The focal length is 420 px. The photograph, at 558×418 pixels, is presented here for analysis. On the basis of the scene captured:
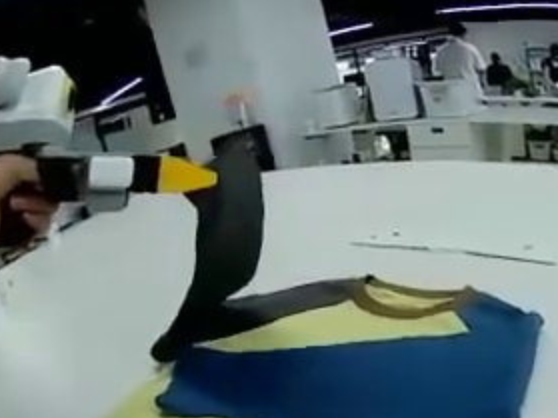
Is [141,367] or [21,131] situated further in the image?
[141,367]

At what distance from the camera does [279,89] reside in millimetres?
2948

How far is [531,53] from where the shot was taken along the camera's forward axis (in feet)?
18.263

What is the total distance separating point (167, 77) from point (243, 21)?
844mm

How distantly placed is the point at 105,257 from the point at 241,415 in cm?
81.6

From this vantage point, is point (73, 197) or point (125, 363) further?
point (125, 363)

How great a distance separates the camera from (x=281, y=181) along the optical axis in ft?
4.281

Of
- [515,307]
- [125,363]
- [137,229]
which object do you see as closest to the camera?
[515,307]

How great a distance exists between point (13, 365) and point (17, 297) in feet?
1.616

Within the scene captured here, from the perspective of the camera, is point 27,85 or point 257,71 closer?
point 27,85

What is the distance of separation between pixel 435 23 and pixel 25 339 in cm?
721.2

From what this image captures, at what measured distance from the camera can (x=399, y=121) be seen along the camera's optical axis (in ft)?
8.073

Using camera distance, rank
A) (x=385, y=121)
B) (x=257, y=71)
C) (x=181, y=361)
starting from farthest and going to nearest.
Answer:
(x=257, y=71)
(x=385, y=121)
(x=181, y=361)

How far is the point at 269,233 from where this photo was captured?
79.5 cm

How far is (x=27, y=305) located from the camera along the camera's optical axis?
843mm

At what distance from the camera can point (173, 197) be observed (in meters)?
1.630

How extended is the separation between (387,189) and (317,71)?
256.1 cm

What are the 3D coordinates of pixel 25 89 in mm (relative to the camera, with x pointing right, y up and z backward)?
(-174, 100, -255)

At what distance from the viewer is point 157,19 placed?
10.295 feet

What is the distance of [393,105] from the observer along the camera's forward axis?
2.481 meters

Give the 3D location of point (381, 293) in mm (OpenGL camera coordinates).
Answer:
(113, -91, -453)

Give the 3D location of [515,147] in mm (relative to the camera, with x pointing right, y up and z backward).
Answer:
(2393, 818, -3938)

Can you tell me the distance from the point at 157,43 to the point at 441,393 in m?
3.498
